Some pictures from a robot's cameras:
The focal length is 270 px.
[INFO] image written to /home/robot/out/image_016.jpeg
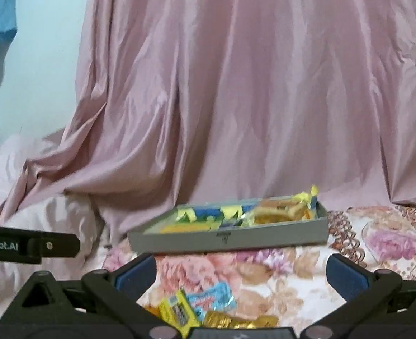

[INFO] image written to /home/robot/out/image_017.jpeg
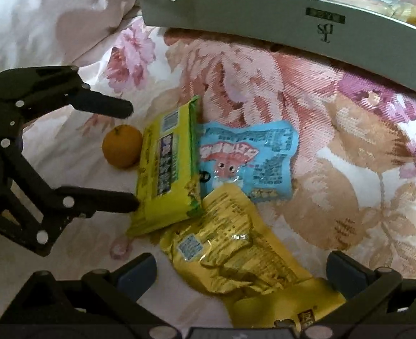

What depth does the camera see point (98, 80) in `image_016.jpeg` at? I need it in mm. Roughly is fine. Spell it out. Six hundred fifty-one millimetres
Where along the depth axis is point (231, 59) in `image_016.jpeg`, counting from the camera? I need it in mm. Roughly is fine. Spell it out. Seven hundred twenty-three millimetres
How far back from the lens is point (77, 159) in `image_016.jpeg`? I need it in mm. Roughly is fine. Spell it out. Six hundred eighty-one millimetres
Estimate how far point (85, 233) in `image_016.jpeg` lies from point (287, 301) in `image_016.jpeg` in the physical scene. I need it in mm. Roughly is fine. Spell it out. Four hundred fifty-two millimetres
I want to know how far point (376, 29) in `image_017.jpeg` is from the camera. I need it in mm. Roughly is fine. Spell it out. One hundred two millimetres
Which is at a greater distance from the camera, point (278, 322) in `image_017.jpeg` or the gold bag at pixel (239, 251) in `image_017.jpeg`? The gold bag at pixel (239, 251) in `image_017.jpeg`
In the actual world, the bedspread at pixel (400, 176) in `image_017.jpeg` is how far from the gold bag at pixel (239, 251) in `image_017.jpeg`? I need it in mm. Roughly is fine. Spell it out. One hundred twelve millimetres
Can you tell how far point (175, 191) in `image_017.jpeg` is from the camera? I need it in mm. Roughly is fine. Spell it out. One hundred sixty-two millimetres
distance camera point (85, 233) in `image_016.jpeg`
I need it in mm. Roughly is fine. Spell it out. Five hundred forty-seven millimetres
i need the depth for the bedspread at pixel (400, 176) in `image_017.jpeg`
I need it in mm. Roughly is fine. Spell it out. One hundred thirty-three millimetres
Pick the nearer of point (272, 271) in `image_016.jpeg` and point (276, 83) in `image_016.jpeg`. Point (272, 271) in `image_016.jpeg`
